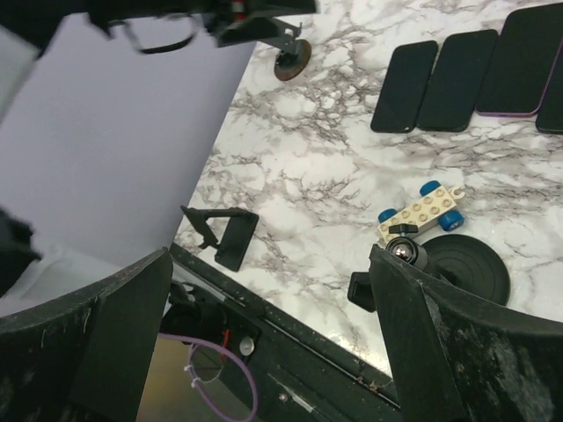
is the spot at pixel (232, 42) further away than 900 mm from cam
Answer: Nope.
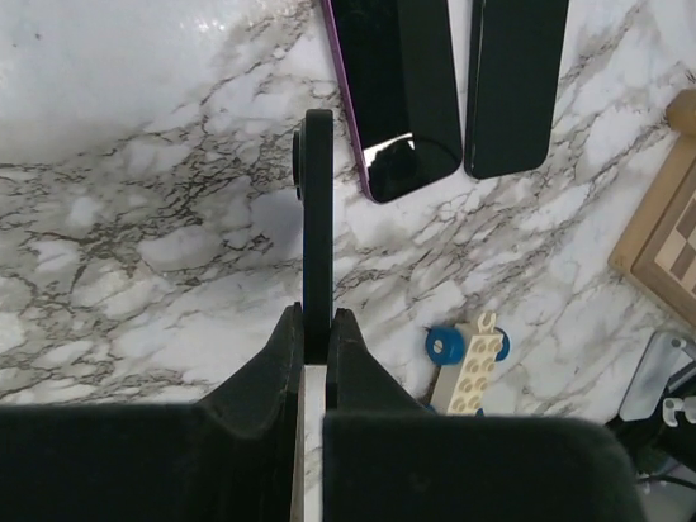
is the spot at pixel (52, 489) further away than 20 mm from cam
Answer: Yep.
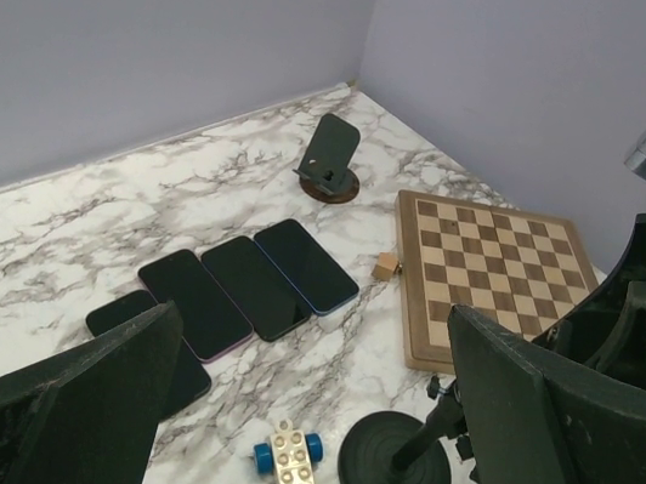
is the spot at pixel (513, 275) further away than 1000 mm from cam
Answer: Nope.
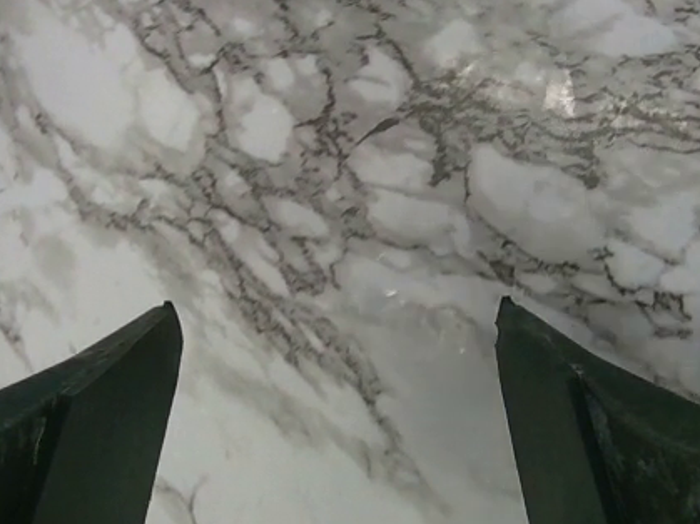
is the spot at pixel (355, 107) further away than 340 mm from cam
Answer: Nope.
